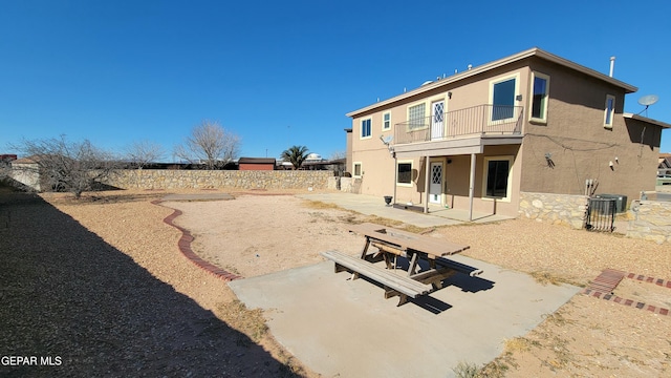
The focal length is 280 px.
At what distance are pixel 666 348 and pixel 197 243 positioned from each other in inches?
298

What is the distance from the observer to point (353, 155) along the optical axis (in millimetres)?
20844

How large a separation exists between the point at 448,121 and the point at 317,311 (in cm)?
1182

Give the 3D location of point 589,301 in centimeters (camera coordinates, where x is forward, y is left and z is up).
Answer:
(375, -346, -153)

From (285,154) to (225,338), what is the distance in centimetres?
3526

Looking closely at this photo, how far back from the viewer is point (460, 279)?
14.7 ft

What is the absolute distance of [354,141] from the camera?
20812 millimetres

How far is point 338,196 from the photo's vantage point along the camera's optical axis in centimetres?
1852

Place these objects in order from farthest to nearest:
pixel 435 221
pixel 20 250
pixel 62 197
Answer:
pixel 62 197 → pixel 435 221 → pixel 20 250

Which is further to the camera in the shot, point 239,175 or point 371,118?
point 239,175

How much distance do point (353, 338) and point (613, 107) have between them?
17208mm

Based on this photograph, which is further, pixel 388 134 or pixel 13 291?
pixel 388 134

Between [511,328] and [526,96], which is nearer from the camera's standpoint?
[511,328]

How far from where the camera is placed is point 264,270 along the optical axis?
4832 millimetres

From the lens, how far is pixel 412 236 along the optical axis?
446cm

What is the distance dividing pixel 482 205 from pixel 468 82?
5.30m

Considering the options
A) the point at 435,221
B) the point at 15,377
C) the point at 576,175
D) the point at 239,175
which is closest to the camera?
the point at 15,377

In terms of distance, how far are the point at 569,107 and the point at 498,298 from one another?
11486 mm

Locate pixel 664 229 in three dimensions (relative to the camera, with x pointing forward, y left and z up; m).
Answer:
(6.71, -8.00, -0.98)

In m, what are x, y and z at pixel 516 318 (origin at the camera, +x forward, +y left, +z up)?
(3.28, -2.15, -1.54)

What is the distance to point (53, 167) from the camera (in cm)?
1407

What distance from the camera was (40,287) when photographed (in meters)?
3.87

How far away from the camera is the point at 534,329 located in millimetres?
3051
